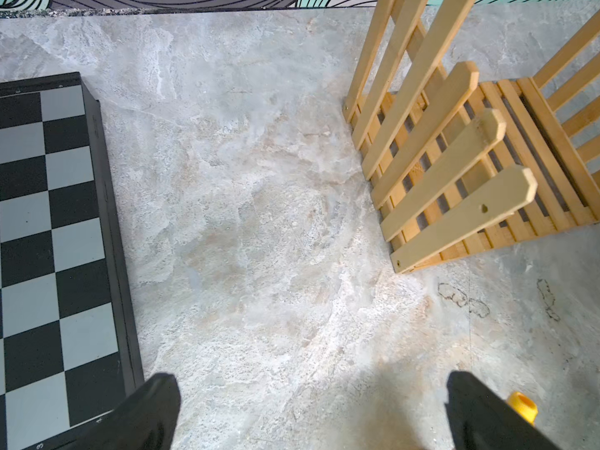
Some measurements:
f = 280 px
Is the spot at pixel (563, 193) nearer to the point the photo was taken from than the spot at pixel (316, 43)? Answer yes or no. yes
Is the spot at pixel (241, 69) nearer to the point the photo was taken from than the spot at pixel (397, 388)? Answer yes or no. no
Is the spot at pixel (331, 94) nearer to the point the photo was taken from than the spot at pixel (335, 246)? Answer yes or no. no
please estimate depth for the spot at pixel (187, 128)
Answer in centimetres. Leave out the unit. 33.2
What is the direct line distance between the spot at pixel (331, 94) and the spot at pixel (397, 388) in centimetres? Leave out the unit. 33.0
